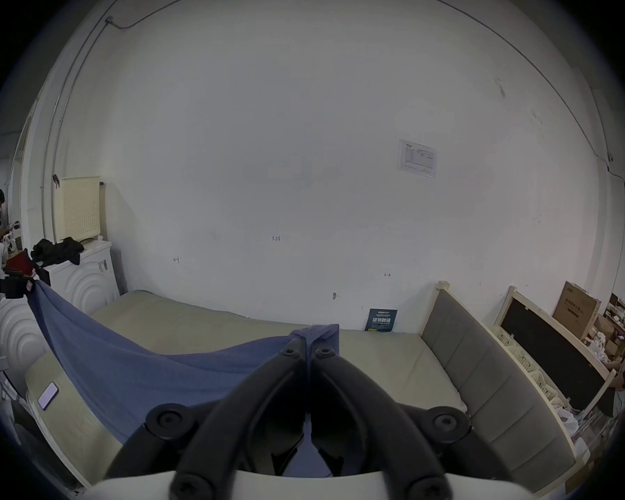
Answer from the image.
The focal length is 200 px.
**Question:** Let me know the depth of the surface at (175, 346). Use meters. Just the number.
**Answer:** 0.705

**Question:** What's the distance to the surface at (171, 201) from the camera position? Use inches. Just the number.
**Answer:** 37.7

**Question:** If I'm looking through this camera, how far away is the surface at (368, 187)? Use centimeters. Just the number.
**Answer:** 91.8

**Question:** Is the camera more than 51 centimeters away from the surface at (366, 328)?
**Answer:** yes

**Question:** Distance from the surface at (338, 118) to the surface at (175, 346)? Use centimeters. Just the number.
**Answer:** 133.1

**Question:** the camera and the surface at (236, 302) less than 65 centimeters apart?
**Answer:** no

